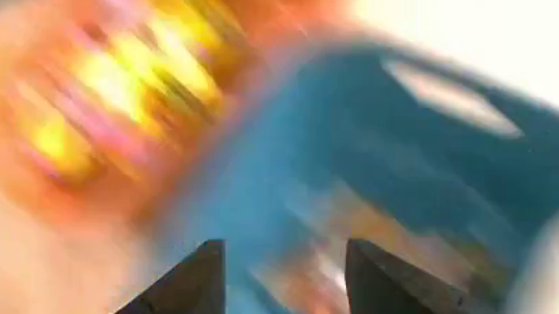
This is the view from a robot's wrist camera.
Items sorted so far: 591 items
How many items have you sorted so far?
591 items

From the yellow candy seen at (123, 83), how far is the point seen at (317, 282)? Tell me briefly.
Looks like 18.0 centimetres.

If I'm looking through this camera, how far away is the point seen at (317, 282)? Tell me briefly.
I'd estimate 24.0 centimetres.

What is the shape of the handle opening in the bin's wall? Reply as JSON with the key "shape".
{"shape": "elongated rounded slot"}

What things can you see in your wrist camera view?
I can see a blue bin with some blurry items inside, an orange container holding brightly coloured items, a pale surface and two dark gripper fingers.

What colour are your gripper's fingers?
They are black.

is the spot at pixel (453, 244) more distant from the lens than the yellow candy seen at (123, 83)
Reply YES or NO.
NO.

